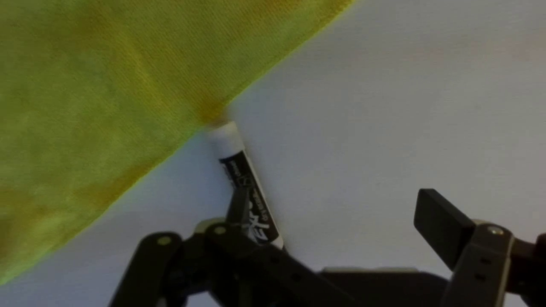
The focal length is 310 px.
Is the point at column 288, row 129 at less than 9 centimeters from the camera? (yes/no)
No
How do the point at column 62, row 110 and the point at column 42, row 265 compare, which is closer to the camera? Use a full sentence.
Comparing the point at column 62, row 110 with the point at column 42, row 265, the nearer to the camera is the point at column 62, row 110.
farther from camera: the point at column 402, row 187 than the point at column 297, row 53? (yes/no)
Yes
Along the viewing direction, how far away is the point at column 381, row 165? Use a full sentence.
The distance from the camera to the point at column 381, row 165 is 21.0 centimeters.
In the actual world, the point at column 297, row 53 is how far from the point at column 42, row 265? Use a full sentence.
In the real scene, the point at column 297, row 53 and the point at column 42, row 265 are separated by 22.7 centimeters, point to point.
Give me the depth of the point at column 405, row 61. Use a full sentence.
In camera coordinates, the point at column 405, row 61 has a depth of 19.0 centimeters.
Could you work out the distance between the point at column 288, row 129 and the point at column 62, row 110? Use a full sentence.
Measured in 3D, the distance from the point at column 288, row 129 to the point at column 62, row 110 is 13.5 centimeters.
